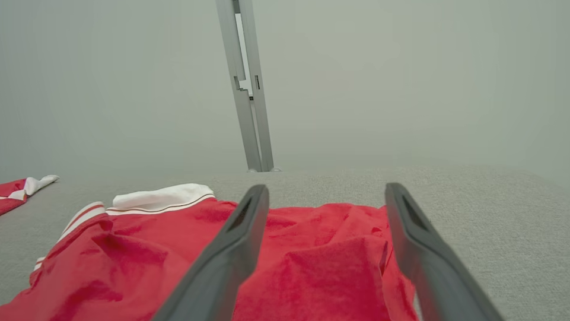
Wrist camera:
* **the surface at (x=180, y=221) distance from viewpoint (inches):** 15.2
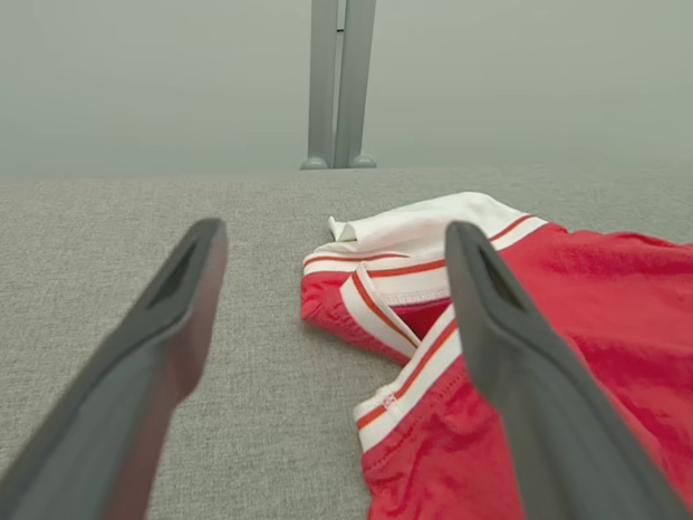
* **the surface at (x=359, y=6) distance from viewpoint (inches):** 25.3
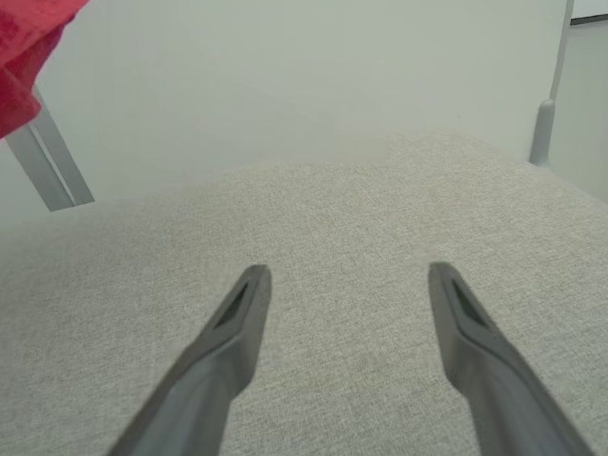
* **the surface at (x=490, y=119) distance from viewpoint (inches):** 32.9
